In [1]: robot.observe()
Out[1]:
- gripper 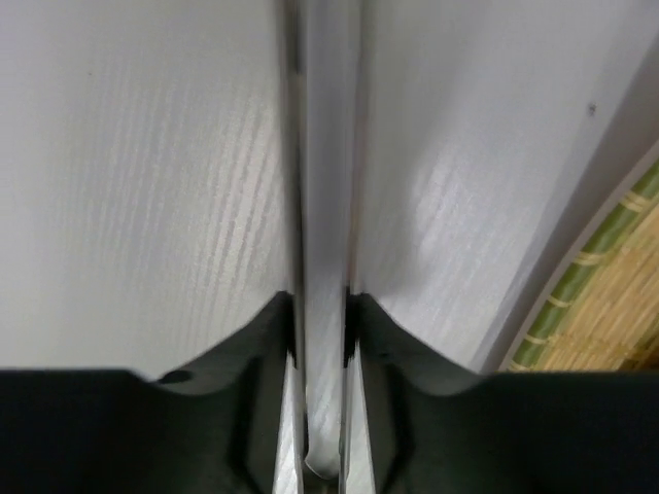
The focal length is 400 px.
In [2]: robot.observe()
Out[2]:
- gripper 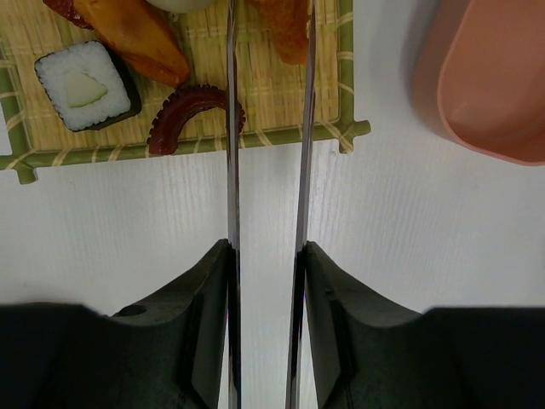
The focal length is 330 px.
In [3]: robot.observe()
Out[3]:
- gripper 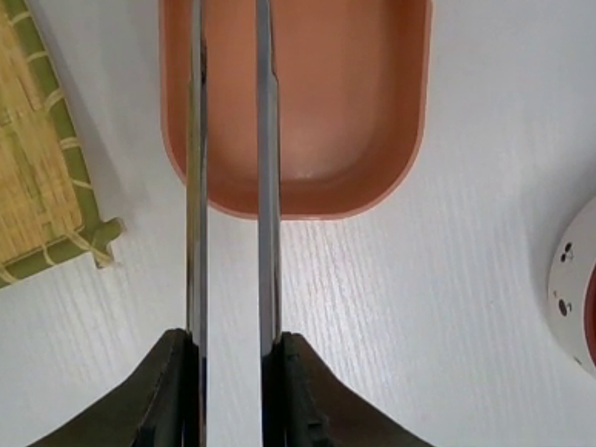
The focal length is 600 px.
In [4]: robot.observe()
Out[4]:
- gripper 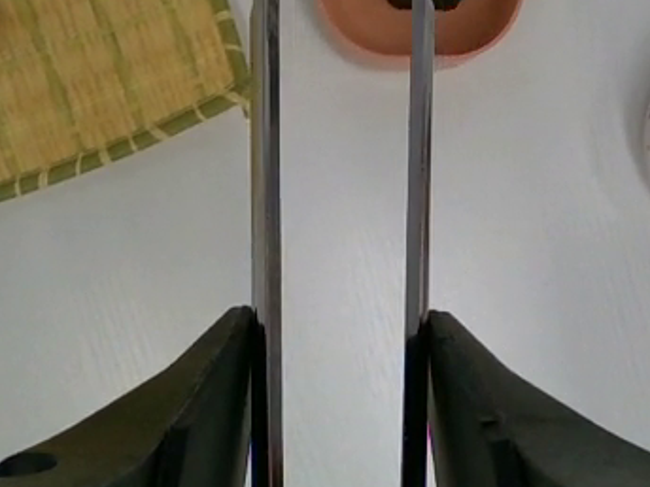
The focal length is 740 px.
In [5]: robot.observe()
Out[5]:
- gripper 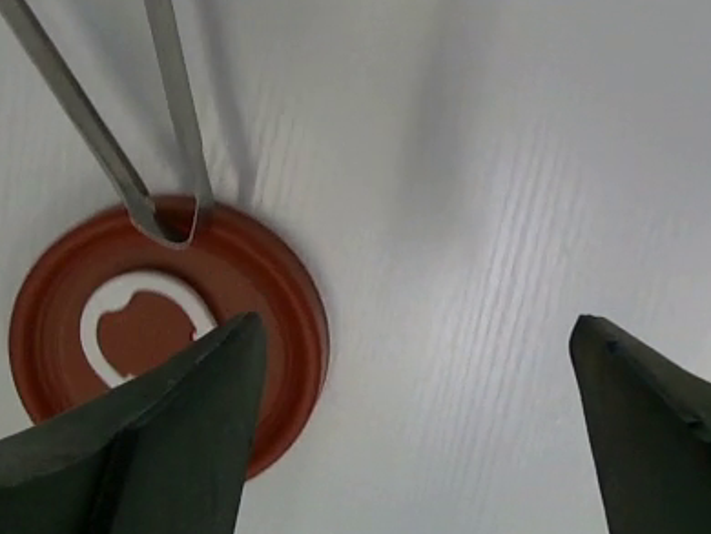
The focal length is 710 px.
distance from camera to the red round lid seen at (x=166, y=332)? approx. 26.6 cm
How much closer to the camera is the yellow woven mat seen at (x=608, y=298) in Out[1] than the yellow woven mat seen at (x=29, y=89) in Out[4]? 24.3 cm
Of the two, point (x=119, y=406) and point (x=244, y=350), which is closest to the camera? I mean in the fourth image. point (x=119, y=406)
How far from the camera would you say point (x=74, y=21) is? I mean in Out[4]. approx. 37.8 cm
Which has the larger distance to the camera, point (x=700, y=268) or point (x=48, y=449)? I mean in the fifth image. point (x=700, y=268)
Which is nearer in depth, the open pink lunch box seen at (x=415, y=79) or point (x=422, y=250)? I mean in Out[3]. the open pink lunch box seen at (x=415, y=79)
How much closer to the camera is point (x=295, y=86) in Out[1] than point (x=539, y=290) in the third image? 18.8 cm
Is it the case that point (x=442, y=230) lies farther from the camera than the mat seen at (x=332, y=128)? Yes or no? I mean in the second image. yes
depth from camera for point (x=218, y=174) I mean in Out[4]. approx. 38.9 cm
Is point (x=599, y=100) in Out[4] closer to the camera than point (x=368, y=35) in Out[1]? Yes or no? no
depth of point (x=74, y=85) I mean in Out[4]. approx. 37.9 cm
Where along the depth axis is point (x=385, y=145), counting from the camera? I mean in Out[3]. approx. 27.1 cm
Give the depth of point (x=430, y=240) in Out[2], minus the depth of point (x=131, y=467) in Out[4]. 18.1 cm
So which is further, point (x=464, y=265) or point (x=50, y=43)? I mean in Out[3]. point (x=464, y=265)
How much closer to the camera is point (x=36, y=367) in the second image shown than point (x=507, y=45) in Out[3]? 25.2 cm
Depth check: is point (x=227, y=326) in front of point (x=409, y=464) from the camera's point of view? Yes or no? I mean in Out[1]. no
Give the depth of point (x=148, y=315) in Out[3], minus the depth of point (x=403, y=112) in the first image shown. 16.7 cm
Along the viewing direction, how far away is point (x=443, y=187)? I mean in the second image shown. approx. 23.6 cm
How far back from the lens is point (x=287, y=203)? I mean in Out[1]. approx. 13.4 cm
